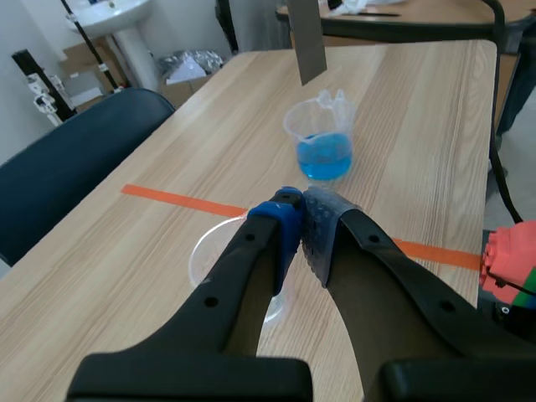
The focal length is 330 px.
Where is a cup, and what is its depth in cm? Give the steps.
Location: (319, 123)
Edge pixels: (319, 92), (319, 179)
Size in the image = 179 − 92 = 87 px
Real size ≈ 12.6 cm
Distance from the camera = focal length × real size ÷ size in the image = 330 × 12.6 ÷ 87 = 47.8 cm
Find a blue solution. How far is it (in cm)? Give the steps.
Location: (324, 158)
Edge pixels: (298, 158), (351, 154)
Size in the image = √((351 − 298)² + (158 − 154)²) = 53 px
Real size ≈ 7.2 cm
Distance from the camera = focal length × real size ÷ size in the image = 330 × 7.2 ÷ 53 = 44.8 cm
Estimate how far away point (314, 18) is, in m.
0.335
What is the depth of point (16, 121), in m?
1.692
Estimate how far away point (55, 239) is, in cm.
51.5
